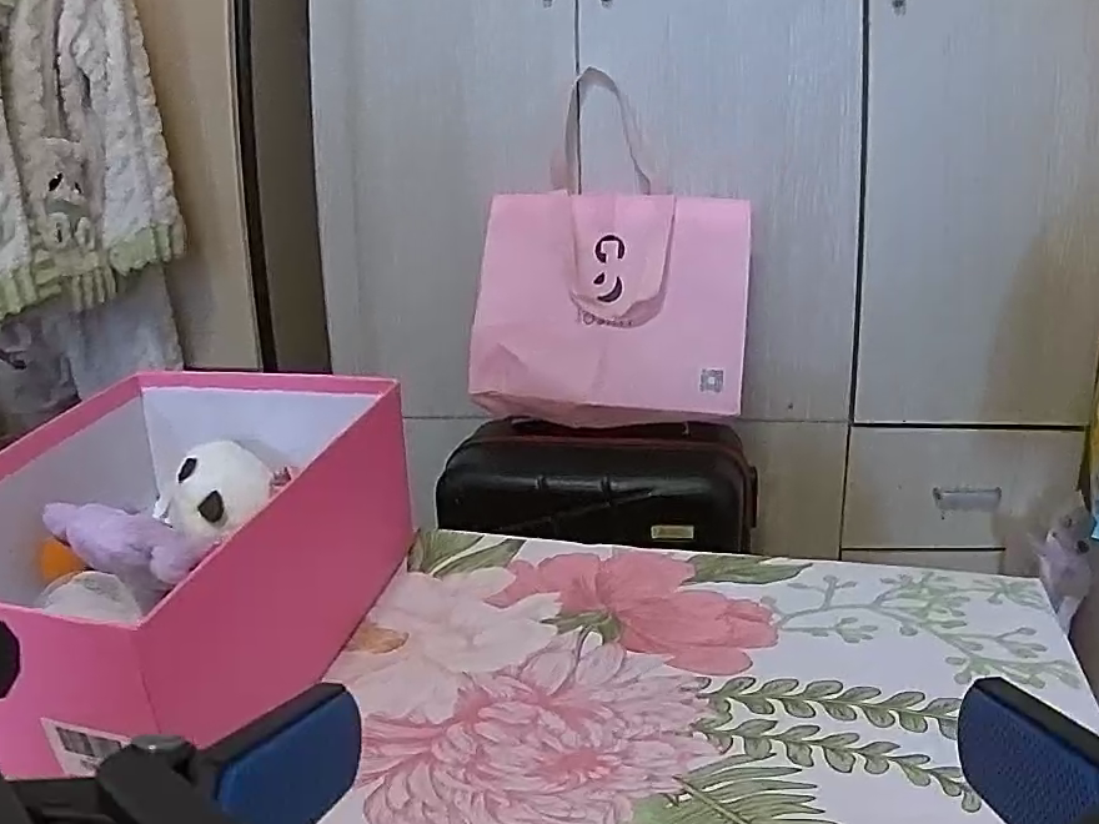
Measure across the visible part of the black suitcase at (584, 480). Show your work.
Actual span ≈ 36.2 cm
Endpoints: (441, 472), (757, 490)
Span in the image = √((757 − 441)² + (490 − 472)²) = 317 px
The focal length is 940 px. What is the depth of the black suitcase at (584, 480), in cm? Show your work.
Distance from the camera = focal length × actual span / span in the image = 940 × 36.2 / 317 = 107.3 cm
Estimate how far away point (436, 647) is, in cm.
47.5
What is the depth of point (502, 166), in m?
1.108
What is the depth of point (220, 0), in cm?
111.7
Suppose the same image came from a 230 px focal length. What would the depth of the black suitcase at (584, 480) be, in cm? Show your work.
Distance from the camera = focal length × actual span / span in the image = 230 × 36.2 / 317 = 26.3 cm
